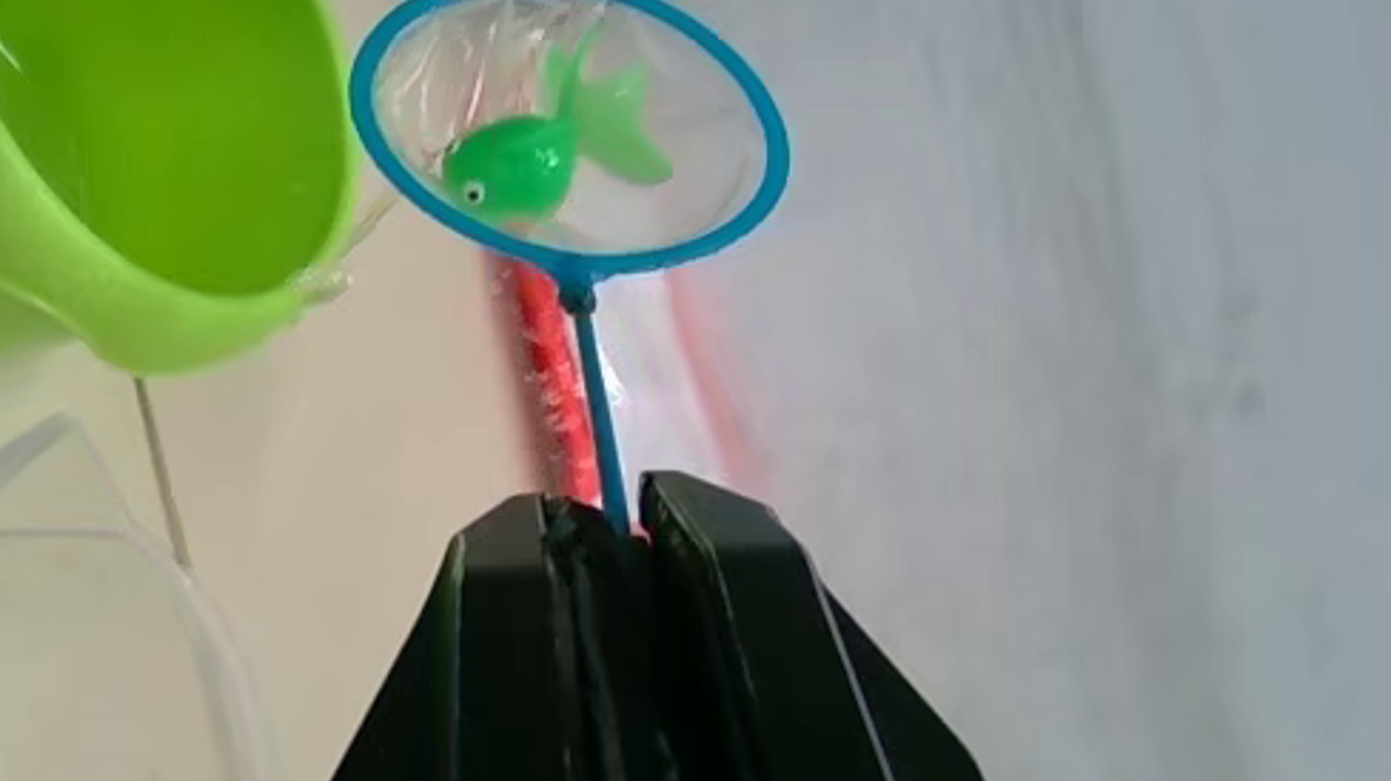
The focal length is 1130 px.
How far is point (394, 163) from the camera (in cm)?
18.0
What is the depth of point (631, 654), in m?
0.072
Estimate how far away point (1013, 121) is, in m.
0.608
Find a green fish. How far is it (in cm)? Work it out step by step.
Location: (508, 172)
Edge pixels: (445, 158), (642, 101)
Span in the image = sqrt((642 - 445)^2 + (158 - 101)^2) = 205 px
Physical span: about 3.5 cm
Depth = focal length * physical span / span in the image = 1130 * 3.5 / 205 = 19.3 cm
